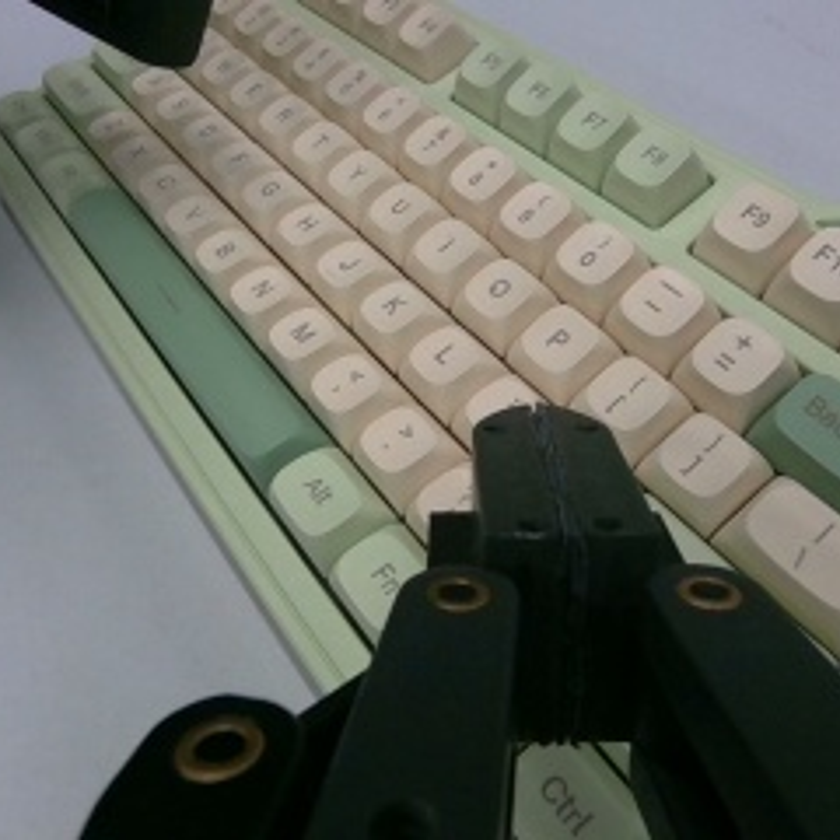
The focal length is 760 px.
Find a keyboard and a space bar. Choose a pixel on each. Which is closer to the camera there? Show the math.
Keyboard: at (379, 236), depth ~ 18.4 cm
Space bar: at (253, 411), depth ~ 16.1 cm
Compare the depths: 16.1 < 18.4
Closer: space bar
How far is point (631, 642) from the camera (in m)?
0.076
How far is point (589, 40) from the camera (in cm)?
26.0
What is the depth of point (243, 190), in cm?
20.0
